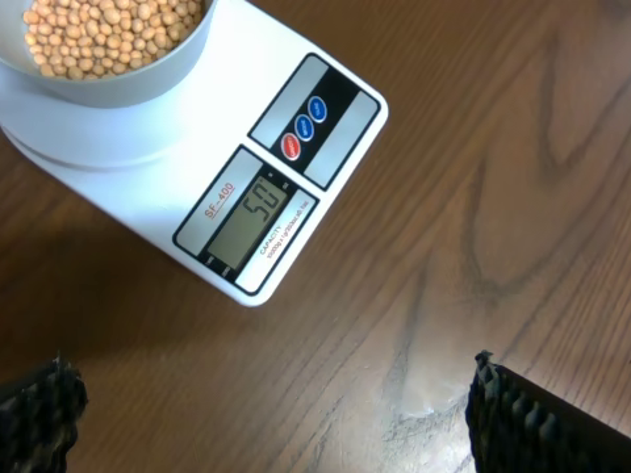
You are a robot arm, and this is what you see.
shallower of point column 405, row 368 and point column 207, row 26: Point column 207, row 26.
